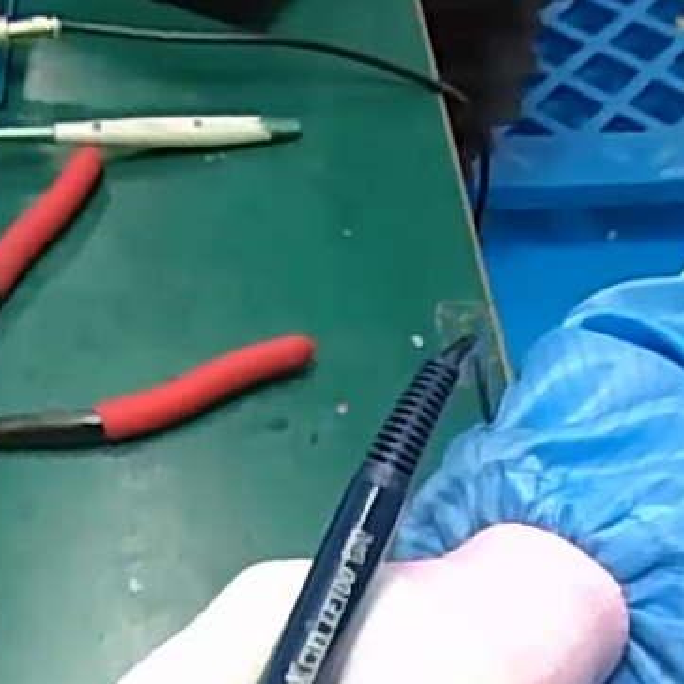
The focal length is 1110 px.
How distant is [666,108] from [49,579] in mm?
1376

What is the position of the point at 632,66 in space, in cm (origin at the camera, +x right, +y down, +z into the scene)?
(40.6, -38.8, 161.5)

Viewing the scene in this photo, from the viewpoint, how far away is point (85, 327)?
17.64 inches

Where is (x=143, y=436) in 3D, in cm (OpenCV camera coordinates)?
(-7.5, 3.6, 41.5)

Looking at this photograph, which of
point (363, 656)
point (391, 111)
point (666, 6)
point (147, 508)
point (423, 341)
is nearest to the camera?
point (363, 656)

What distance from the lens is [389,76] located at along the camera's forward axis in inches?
21.32

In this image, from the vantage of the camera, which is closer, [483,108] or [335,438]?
[335,438]

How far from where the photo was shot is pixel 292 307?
46.0 cm

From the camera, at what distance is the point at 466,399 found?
1.459 ft

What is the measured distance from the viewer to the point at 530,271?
1547mm

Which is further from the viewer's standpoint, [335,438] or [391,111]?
[391,111]

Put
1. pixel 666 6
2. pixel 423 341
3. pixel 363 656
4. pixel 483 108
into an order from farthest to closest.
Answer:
pixel 666 6 → pixel 483 108 → pixel 423 341 → pixel 363 656

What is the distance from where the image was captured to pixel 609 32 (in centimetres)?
163.3

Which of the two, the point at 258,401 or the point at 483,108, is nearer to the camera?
the point at 258,401

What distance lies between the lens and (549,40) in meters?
1.623

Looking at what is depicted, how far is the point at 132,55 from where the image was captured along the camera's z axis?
0.547 m

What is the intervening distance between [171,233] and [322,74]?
4.81 inches

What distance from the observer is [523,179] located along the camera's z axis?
1.411 metres

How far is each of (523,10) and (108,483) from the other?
2.894 feet

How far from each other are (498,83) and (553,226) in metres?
0.334

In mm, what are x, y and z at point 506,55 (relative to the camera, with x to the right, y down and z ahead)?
(171, -301, 1189)

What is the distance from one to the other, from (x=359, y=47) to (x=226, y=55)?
64 mm

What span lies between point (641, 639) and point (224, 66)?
0.358m
